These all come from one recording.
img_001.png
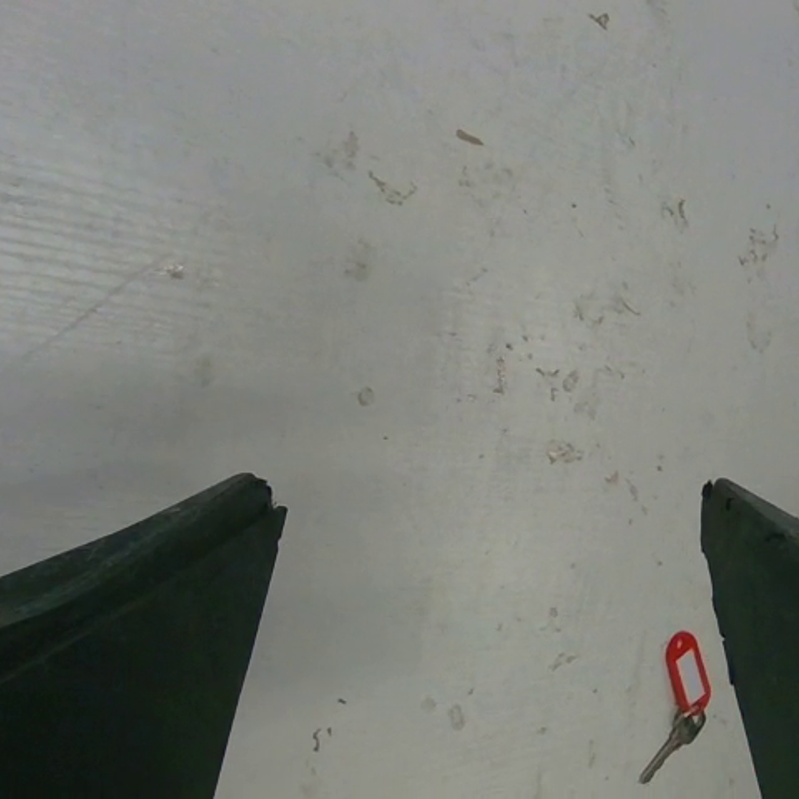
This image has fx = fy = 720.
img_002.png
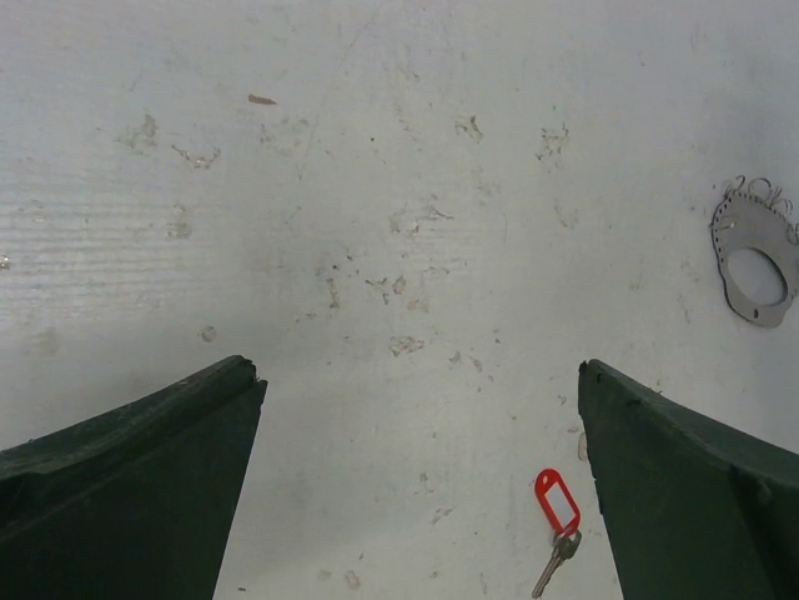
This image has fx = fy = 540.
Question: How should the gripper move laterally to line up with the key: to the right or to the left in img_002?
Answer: right

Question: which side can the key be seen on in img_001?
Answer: right

